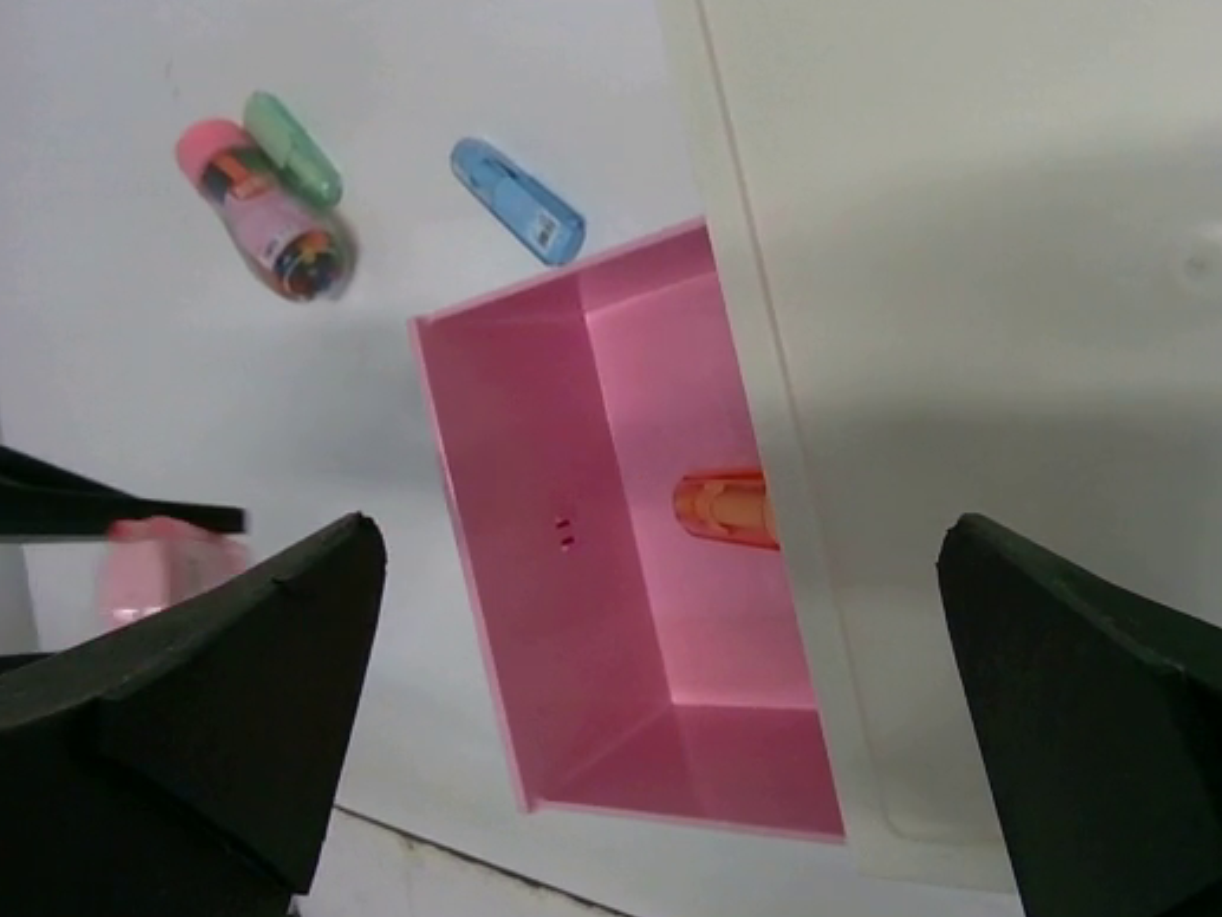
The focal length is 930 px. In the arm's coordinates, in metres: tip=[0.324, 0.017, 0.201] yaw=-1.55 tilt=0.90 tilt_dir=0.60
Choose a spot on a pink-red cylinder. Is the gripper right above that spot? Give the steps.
Pink-red cylinder: pixel (263, 216)
Going straight down, the gripper lands at: (824, 466)
Gap right in the image ~ -0.378 m
Gap up in the image ~ 0.071 m
Image right, in the arm's axes = (cos(yaw), sin(yaw)) = (cos(-1.55), sin(-1.55)) = (0.021, -1.000)
Image up, in the arm's axes = (-sin(yaw), cos(yaw)) = (1.000, 0.021)
Move = gap right * image right + gap up * image up = -0.378 * (0.021, -1.000) + 0.071 * (1.000, 0.021) = (0.063, 0.379) m
Target = tip + move = (0.324, 0.017) + (0.063, 0.379) = (0.387, 0.396) m
Distance to move = sqrt(0.063**2 + 0.379**2) = 0.384 m
Lined up (within 0.02 m)? 0.384 >= 0.02, so no
